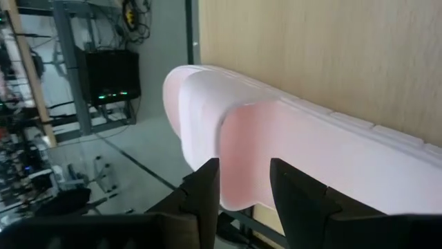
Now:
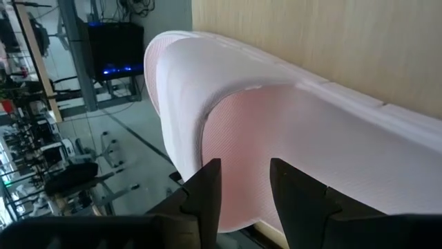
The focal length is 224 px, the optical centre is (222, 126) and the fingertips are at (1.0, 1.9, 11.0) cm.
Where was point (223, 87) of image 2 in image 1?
[230, 105]
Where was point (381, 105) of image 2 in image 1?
[330, 112]
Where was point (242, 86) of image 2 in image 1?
[242, 102]
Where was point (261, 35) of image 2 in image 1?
[252, 68]
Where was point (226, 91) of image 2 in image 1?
[233, 107]
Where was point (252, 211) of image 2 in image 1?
[251, 196]
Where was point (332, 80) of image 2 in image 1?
[302, 98]
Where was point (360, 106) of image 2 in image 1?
[320, 114]
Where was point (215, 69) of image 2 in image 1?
[223, 93]
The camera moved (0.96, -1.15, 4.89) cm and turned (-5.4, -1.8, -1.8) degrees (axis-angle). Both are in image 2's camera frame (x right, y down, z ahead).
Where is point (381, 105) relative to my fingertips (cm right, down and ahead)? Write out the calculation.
Match in image 1: (330, 112)
Lens distortion: small
Without the rotation = (330, 112) rotated by (5.4, 1.8, 1.8) degrees = (341, 94)
Parallax in x = 341 − 381 = -40 px
Pixels from centre = 341 − 222 = 119 px
Depth = (focal length × move right − pixels from centre × move ahead) / parallax = (224 × 0.96 − 119 × 4.89) / (-40) = (215.04 − 581.91) / (-40) = -366.87 / (-40) = 9.2 cm
Right of the camera = (x − centre x) × depth / focal length = (381 − 222) × 9.2 / 224 = 6.5 cm
Down from the camera = (y − centre y) × depth / focal length = (105 − 126) × 9.2 / 224 = -0.9 cm
Offset = (right, down, depth) − fingertips = (6.5, -0.9, 9.2) − (1.0, 1.9, 11.0) = (5.5, -2.8, -1.8) cm
Is that point where the fingertips would close? no
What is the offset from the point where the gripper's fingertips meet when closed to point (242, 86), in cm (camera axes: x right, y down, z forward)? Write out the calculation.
Match in image 1: (242, 102)
Lens distortion: small
Without the rotation = (242, 102) rotated by (5.4, 1.8, 1.8) degrees = (251, 81)
Parallax in x = 251 − 242 = 9 px, too small to triangulate
Depth by eye ≈ 10.5 cm
Right of the camera = (x − centre x) × depth / focal length = (242 − 222) × 10.5 / 224 = 0.9 cm
Down from the camera = (y − centre y) × depth / focal length = (86 − 126) × 10.5 / 224 = -1.9 cm
Offset = (right, down, depth) − fingertips = (0.9, -1.9, 10.5) − (1.0, 1.9, 11.0) = (-0.1, -3.8, -0.5) cm
Is that point where the fingertips would close? no
